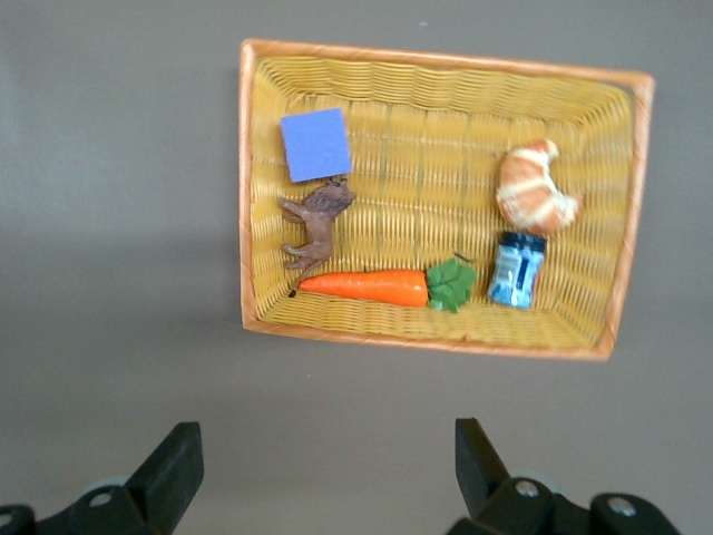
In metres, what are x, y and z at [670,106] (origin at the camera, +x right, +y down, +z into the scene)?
(0.340, -0.178, 0.467)

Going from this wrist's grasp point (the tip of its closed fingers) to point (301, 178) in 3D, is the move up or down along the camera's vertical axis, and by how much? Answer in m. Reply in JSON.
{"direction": "up", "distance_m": 0.146}

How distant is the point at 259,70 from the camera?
404mm

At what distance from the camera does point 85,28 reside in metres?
0.454

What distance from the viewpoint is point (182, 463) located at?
13.2 centimetres

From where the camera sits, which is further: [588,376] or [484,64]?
[588,376]

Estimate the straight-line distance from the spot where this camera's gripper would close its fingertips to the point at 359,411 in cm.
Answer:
37.8

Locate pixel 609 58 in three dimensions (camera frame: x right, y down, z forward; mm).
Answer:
(270, -227, 459)

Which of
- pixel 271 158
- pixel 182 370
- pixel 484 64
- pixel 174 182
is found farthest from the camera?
pixel 182 370

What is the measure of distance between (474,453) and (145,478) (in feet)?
0.298

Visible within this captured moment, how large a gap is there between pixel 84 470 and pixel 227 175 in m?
0.412

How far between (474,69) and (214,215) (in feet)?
1.018

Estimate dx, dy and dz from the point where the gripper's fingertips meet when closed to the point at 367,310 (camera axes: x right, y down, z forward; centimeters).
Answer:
(2.0, -1.4, 31.5)

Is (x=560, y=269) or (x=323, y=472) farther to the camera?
(x=323, y=472)

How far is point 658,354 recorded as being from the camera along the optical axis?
1.683 ft

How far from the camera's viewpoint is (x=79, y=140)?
1.549 feet

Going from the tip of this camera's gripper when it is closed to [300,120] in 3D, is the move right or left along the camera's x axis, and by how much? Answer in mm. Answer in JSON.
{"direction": "left", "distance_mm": 44}

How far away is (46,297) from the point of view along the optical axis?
1.640 ft

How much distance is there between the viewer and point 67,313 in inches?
19.81

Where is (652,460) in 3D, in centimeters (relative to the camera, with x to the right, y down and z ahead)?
(36.8, 24.0, 53.5)

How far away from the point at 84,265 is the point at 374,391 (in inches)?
14.58

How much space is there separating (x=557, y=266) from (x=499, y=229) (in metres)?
0.083

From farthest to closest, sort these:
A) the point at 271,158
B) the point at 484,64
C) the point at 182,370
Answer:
the point at 182,370, the point at 271,158, the point at 484,64

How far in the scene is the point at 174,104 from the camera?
18.36 inches

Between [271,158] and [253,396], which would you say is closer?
[271,158]

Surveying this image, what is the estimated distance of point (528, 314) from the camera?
0.493 meters

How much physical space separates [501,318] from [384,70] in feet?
0.950
